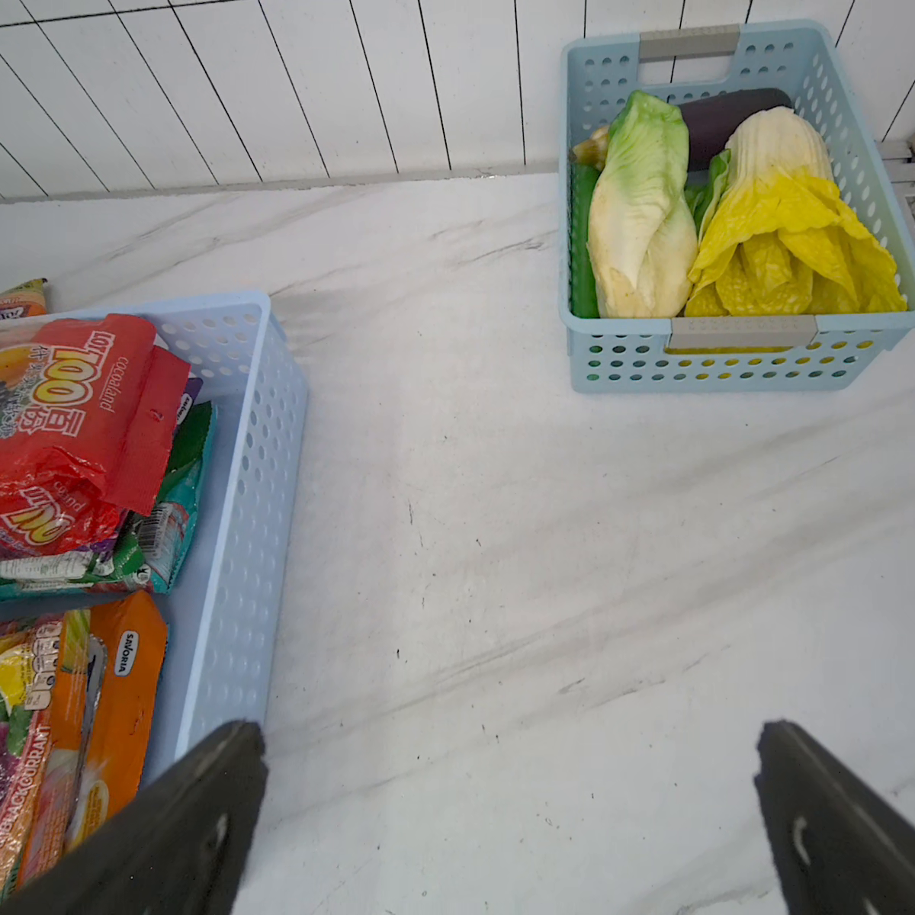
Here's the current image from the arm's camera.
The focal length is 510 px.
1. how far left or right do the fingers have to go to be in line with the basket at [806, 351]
Right by 18.2 centimeters
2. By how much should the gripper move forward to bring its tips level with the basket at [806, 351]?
Approximately 25.0 centimeters
